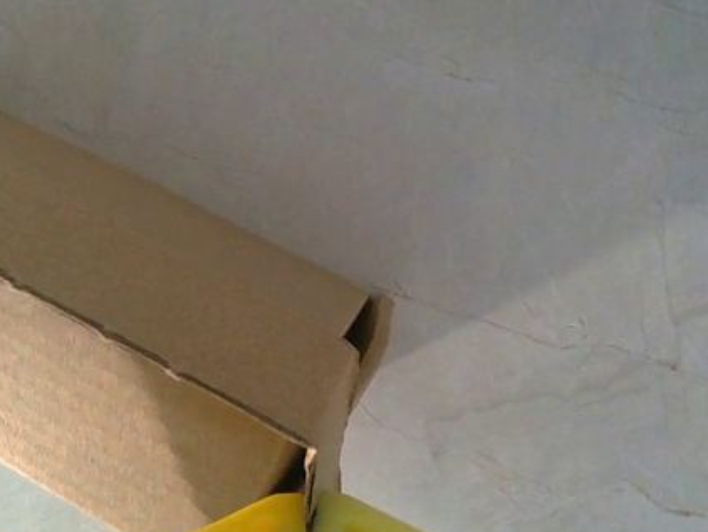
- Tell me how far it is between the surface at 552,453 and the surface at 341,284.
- 10.0 centimetres
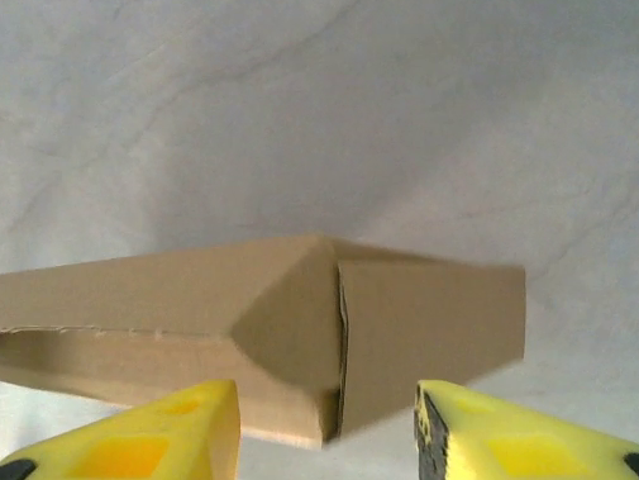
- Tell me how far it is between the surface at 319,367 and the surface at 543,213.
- 19.3 centimetres
